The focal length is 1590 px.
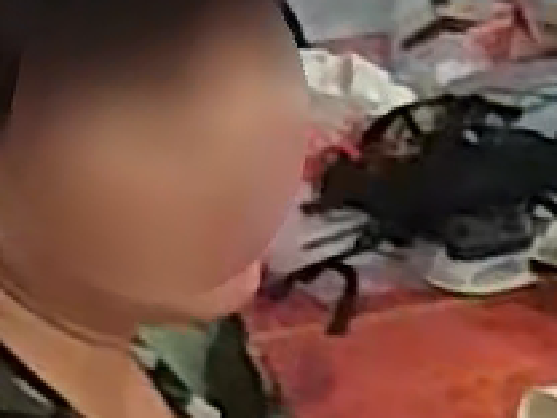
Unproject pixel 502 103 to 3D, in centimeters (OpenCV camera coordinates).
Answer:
(31.0, -14.7, 221.3)

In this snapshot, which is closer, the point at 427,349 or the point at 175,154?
the point at 175,154

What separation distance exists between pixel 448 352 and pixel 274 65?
1.018 metres

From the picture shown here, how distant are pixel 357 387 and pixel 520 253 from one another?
1.167ft

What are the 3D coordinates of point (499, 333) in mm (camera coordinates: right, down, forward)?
(237, 133, 1698)

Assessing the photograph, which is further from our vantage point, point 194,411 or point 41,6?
point 194,411

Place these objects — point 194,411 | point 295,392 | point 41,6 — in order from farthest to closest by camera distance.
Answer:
point 295,392
point 194,411
point 41,6

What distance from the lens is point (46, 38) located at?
67.8 cm

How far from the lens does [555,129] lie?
85.01 inches

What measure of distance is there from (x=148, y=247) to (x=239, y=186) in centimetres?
5.0

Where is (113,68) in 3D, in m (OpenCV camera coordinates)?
(-0.070, -0.060, 0.679)

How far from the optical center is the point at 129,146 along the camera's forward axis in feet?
2.294

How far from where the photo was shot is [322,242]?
199.7 centimetres

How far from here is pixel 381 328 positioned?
5.797 ft

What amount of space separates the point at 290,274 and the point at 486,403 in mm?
447

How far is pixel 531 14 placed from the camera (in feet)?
8.967

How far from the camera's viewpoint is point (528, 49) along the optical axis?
2.756m

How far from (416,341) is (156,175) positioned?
1.047 metres

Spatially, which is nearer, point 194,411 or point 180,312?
point 180,312

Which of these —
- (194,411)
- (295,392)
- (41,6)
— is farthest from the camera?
(295,392)

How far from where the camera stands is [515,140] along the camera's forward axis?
2.178 m

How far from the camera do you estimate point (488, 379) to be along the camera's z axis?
1.596 meters

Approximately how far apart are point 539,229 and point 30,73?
4.113 feet
